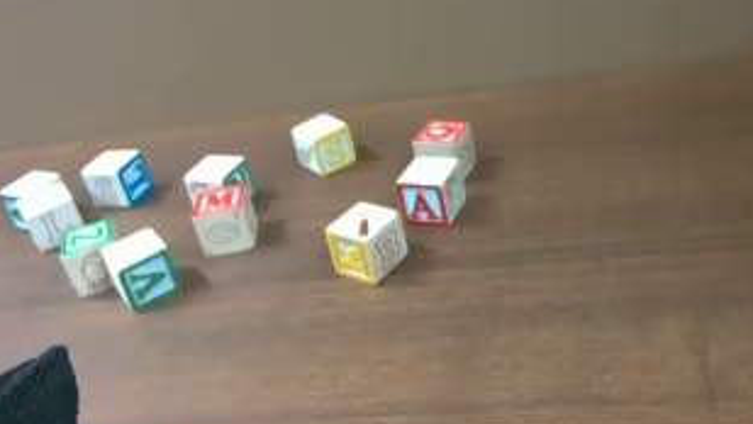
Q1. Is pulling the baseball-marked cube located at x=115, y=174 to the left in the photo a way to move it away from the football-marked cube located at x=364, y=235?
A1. yes

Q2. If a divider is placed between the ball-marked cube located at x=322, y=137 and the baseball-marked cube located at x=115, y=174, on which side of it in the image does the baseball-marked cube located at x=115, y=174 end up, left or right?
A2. left

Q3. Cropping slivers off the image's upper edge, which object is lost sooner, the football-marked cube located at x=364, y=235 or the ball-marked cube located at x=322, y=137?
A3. the ball-marked cube

